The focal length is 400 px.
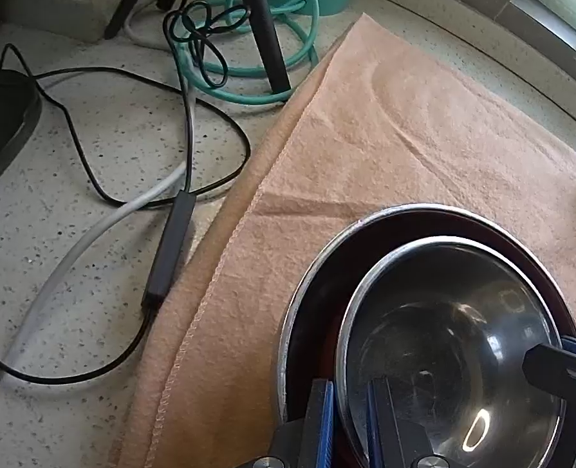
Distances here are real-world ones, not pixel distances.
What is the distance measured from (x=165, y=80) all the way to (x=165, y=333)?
216mm

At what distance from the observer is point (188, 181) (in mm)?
242

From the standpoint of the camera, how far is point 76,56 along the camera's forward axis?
0.30 m

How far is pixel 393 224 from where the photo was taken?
5.82 inches

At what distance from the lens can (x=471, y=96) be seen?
12.84 inches

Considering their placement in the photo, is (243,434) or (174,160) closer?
(243,434)

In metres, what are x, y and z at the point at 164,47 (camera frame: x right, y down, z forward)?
(-0.115, -0.168, 0.316)

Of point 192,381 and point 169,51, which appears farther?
point 169,51

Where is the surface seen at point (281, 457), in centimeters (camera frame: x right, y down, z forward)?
(-0.3, 4.9, 7.8)

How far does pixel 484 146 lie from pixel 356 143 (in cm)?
12.0

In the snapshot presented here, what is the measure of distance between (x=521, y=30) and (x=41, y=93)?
21.29 inches

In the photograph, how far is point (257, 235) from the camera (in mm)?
209

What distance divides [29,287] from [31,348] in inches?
1.47

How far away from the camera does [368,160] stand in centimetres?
25.0

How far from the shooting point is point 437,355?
0.16 metres

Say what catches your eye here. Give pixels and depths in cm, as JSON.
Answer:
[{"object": "speckled counter", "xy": [36, 406], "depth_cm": 17.2}, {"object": "peach terry towel", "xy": [423, 137], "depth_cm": 27.5}, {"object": "smaller shiny steel bowl", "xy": [452, 368], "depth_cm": 15.8}, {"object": "dark inner wall", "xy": [306, 310], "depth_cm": 12.7}]

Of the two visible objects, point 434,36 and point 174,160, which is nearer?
point 174,160

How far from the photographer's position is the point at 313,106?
10.11 inches
